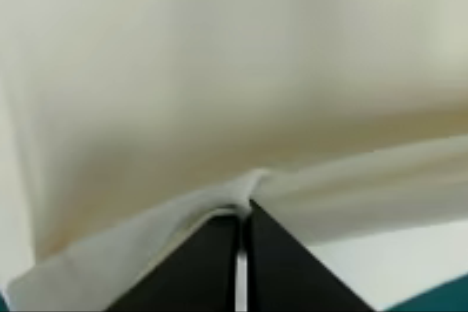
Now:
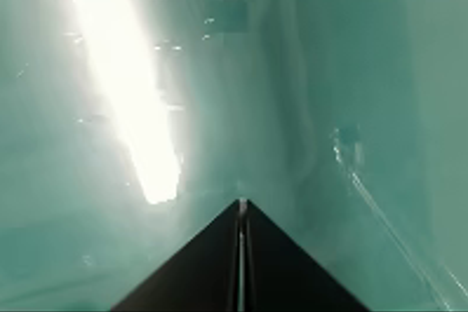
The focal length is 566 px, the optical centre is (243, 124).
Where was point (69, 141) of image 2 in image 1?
out of view
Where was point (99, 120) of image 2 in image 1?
out of view
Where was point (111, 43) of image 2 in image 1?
out of view
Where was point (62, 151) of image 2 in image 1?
out of view
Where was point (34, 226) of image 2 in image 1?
out of view
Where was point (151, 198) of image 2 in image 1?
out of view
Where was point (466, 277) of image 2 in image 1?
out of view
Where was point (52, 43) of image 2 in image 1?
out of view
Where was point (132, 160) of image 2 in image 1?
out of view
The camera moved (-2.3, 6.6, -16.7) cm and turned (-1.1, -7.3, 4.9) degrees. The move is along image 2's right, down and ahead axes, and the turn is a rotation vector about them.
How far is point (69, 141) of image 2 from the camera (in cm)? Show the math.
Same point in image 1: out of view, so can't triangulate
Depth ≈ 39.2 cm
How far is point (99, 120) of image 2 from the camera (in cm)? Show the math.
Same point in image 1: out of view, so can't triangulate
Depth ≈ 38.9 cm
